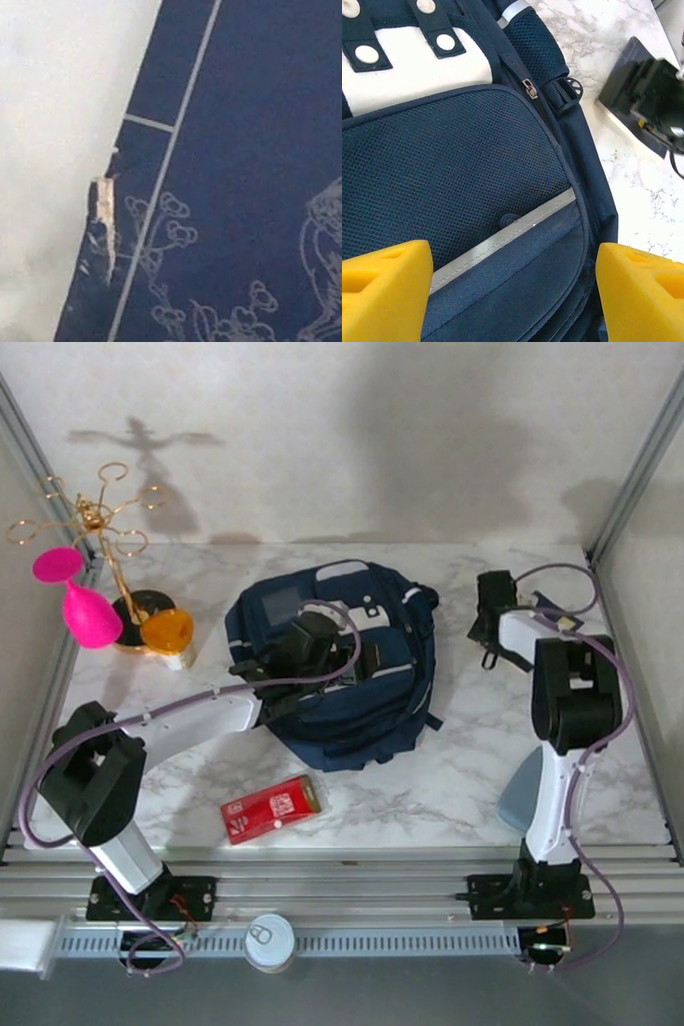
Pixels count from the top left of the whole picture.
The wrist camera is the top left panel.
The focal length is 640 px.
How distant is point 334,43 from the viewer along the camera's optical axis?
10.6 centimetres

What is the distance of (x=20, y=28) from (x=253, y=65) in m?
0.044

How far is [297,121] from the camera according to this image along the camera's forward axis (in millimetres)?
105

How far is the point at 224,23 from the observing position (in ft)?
0.365

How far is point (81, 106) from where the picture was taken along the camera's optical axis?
0.118 meters

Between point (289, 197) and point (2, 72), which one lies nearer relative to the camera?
point (289, 197)

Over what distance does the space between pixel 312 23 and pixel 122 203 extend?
4.4 cm

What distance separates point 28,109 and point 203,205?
0.037 m

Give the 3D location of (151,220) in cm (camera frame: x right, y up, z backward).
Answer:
(-0.3, -0.8, -10.6)

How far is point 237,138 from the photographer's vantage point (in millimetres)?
106

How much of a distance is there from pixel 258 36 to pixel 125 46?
25mm

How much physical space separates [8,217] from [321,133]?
5.5 centimetres

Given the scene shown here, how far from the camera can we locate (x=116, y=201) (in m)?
0.109

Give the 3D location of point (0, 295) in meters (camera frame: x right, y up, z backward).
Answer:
(-0.028, -0.021, -0.113)

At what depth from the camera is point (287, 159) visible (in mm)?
104

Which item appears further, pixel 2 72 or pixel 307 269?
pixel 2 72

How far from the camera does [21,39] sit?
0.405 ft

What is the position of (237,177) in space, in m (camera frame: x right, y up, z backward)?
(0.011, -0.001, -0.105)

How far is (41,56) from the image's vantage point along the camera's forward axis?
12.2 cm
